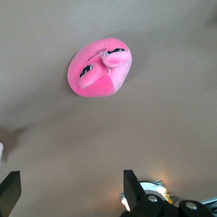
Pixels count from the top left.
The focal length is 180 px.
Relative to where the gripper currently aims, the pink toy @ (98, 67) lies 4.6 cm to the right and 12.3 cm up.
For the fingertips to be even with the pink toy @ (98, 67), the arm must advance 23.3 cm.
